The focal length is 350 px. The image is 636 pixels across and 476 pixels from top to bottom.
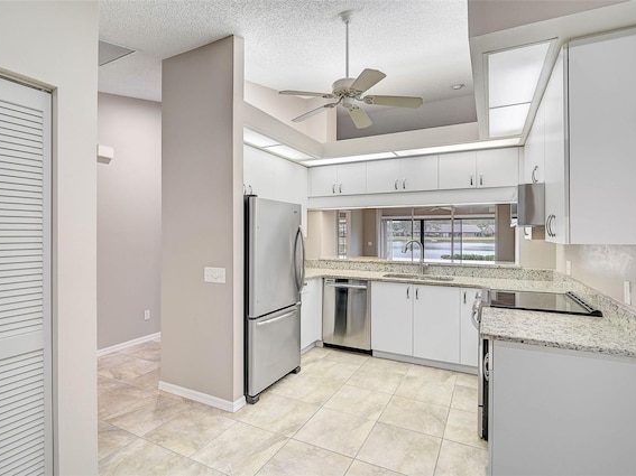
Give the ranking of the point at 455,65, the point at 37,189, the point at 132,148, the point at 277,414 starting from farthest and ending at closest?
the point at 132,148, the point at 455,65, the point at 277,414, the point at 37,189

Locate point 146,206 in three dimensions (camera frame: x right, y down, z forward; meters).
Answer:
(-2.18, -0.40, 4.49)

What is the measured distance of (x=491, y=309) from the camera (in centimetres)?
224

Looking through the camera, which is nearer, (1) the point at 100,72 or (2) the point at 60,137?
(2) the point at 60,137

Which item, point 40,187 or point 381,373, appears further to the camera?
point 381,373

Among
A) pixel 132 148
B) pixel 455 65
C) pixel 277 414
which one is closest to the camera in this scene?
pixel 277 414

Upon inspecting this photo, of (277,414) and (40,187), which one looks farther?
(277,414)

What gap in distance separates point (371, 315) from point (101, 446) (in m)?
2.58

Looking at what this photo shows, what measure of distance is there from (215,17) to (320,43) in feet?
2.81

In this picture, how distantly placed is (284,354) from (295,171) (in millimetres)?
2229

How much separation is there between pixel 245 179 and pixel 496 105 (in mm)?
2268

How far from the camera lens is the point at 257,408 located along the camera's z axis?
9.13 feet

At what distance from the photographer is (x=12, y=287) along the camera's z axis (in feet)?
5.10

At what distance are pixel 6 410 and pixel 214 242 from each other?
1574mm

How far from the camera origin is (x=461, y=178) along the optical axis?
12.4 ft

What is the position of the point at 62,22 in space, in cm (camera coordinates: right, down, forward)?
(-119, -101, 165)

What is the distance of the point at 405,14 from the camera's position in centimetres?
251

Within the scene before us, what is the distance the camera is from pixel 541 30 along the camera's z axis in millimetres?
1543

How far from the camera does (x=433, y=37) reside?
2.83m

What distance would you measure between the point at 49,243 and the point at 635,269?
2.82m

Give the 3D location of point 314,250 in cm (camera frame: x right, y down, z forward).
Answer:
(-4, 17, 478)

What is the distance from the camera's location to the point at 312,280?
401cm

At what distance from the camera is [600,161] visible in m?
1.55
